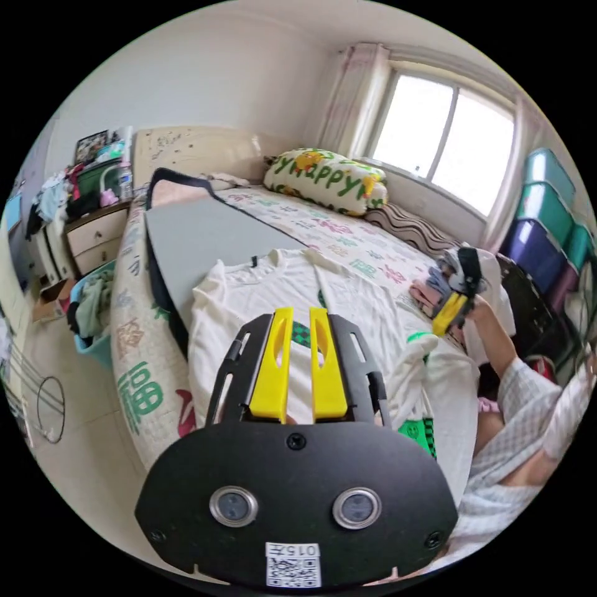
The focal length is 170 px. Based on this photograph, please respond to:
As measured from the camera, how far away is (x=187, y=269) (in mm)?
394

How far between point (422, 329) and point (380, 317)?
0.15 meters

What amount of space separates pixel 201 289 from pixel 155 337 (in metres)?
0.14

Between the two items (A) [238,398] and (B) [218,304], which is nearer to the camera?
(A) [238,398]

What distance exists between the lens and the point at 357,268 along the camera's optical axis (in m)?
0.61

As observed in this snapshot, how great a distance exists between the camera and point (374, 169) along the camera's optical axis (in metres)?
1.19

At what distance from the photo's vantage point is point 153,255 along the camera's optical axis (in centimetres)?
41.3

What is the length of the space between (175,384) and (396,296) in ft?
2.06

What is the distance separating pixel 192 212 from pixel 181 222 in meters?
0.16

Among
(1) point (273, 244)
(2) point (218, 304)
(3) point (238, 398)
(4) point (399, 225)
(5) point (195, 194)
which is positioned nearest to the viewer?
(3) point (238, 398)

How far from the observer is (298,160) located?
126.5cm

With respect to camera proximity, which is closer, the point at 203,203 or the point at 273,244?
the point at 273,244

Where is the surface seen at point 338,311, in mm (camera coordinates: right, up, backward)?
(88, -19, -395)

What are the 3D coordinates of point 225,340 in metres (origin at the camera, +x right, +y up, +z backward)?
(-0.128, -0.064, -0.279)

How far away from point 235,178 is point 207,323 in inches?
62.81

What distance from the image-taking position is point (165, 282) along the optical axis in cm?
34.5

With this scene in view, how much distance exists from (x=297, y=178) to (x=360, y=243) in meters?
1.00

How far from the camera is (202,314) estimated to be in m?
0.30

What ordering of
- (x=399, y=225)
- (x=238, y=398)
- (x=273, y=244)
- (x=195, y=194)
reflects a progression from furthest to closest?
(x=399, y=225)
(x=195, y=194)
(x=273, y=244)
(x=238, y=398)

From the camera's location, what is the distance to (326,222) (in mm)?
979

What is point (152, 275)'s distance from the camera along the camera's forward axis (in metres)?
0.36

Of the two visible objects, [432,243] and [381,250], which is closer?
[381,250]

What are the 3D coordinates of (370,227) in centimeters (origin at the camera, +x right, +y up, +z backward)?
(55.0, 59.5, -123.6)
